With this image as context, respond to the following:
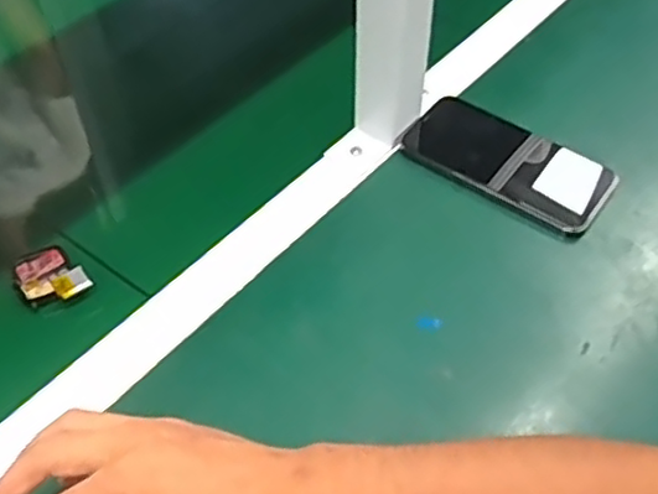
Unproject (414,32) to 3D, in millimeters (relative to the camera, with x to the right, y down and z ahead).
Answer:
(60, -149, 534)

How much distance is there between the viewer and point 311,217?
1.830 feet

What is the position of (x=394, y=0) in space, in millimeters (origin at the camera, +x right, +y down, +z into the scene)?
(44, -165, 516)

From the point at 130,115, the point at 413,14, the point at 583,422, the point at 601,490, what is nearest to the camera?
the point at 601,490

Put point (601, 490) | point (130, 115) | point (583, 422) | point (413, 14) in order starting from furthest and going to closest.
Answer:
point (130, 115) → point (413, 14) → point (583, 422) → point (601, 490)

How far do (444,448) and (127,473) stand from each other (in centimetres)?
15.4

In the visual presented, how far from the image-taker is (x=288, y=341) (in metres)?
0.500

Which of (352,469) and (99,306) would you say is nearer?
(352,469)

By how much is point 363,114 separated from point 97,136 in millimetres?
466

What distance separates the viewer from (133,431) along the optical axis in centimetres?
37.3

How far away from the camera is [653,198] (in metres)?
0.569

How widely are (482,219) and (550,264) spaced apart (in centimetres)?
5.8

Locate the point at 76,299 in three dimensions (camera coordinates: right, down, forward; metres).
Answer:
(-0.168, 0.035, 0.517)

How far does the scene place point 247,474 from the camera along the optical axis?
367mm

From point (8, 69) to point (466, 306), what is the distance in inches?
38.11

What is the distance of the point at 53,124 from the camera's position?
1.292 metres

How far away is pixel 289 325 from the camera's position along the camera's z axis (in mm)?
507

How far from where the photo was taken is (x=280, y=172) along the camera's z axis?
3.544 feet

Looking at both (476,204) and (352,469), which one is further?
(476,204)

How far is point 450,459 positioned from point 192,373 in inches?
7.06

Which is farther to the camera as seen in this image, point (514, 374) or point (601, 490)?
point (514, 374)

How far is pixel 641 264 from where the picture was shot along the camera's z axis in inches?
20.96

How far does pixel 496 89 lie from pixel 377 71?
0.168 meters
